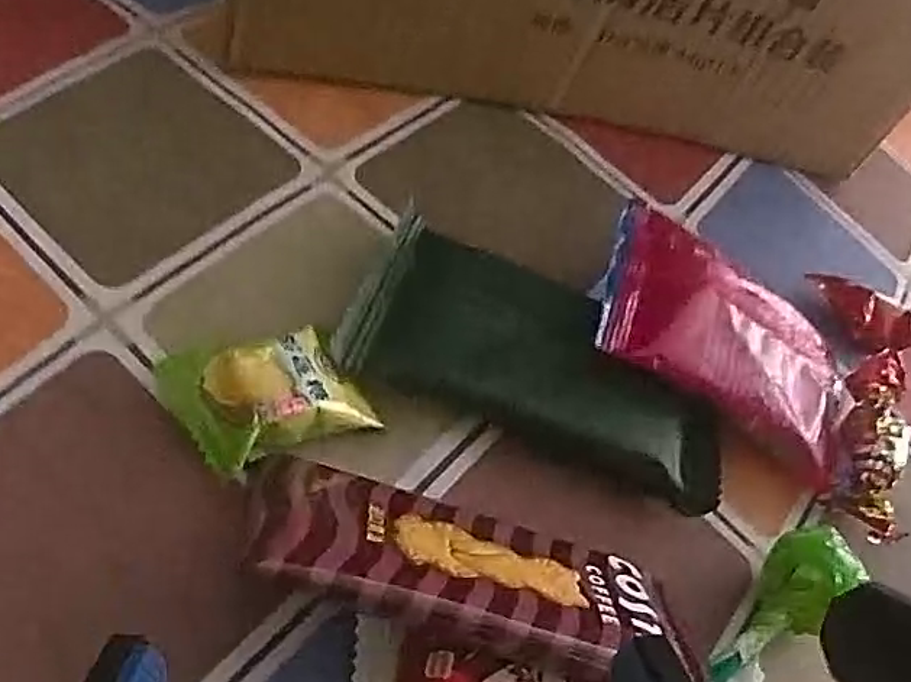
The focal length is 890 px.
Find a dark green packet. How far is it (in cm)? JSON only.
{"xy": [459, 325], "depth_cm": 19.9}
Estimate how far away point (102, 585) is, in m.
0.160
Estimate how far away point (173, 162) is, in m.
0.218
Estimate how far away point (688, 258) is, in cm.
21.3
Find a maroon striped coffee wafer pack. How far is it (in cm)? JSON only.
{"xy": [484, 579], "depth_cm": 15.4}
